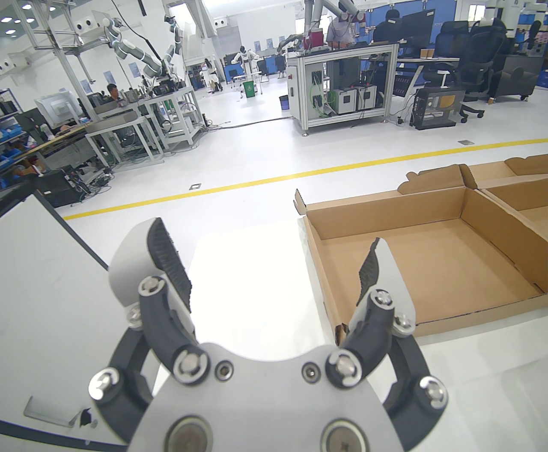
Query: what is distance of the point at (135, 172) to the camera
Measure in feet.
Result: 9.7
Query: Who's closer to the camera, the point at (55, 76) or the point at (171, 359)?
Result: point at (171, 359)
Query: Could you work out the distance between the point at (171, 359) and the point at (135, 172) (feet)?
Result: 11.8
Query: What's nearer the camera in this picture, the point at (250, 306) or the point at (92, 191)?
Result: point at (250, 306)
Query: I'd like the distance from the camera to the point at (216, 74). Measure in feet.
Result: 19.6
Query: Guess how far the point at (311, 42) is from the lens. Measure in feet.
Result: 8.1
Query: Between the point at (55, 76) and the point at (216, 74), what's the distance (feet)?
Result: 13.4
